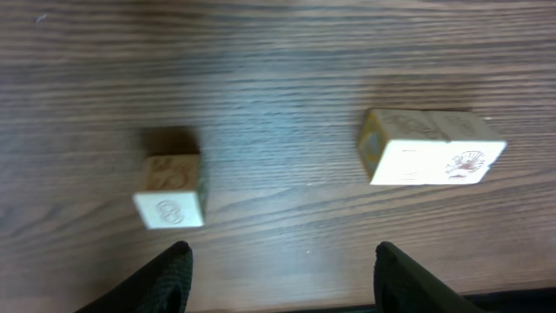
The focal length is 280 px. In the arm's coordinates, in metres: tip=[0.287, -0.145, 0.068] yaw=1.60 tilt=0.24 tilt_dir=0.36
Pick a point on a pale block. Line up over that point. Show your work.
Pale block: at (170, 196)
Spot straight below the gripper: (266, 128)
Offset right in the picture ~ -0.051 m
Offset up in the picture ~ -0.022 m
Picture right, in the arm's axes = (cos(yaw), sin(yaw)) = (cos(1.60), sin(1.60)) = (-0.029, 1.000)
Picture up, in the arm's axes = (-sin(yaw), cos(yaw)) = (-1.000, -0.029)
Move = offset right * picture right + offset up * picture up = -0.051 * (-0.029, 1.000) + (-0.022) * (-1.000, -0.029) = (0.023, -0.050) m
Target = tip + move = (0.287, -0.145) + (0.023, -0.050) = (0.310, -0.195) m
Distance to move = sqrt(0.023**2 + (-0.050)**2) = 0.055 m
Lined up to begin with (within 0.02 m)? 0.055 >= 0.02, so no
